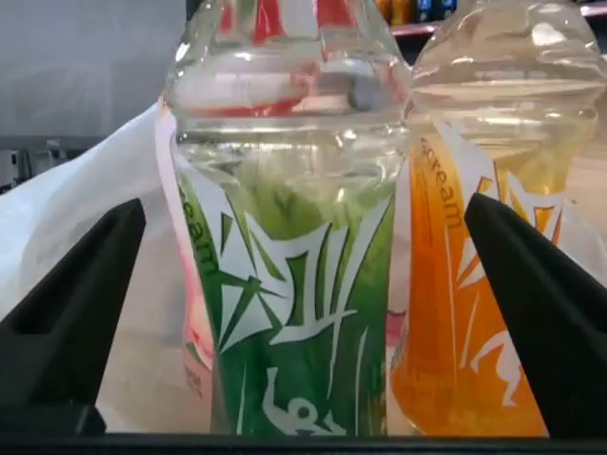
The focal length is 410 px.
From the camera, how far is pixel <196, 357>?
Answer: 188 millimetres
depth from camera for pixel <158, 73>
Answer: 454 millimetres
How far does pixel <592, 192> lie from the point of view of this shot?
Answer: 410 millimetres
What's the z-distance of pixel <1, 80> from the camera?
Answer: 507 millimetres
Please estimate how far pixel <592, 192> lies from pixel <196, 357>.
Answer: 403 millimetres
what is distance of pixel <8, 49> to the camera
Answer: 500 millimetres
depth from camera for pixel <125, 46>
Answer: 462 millimetres
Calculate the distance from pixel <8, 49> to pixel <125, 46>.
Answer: 175 millimetres
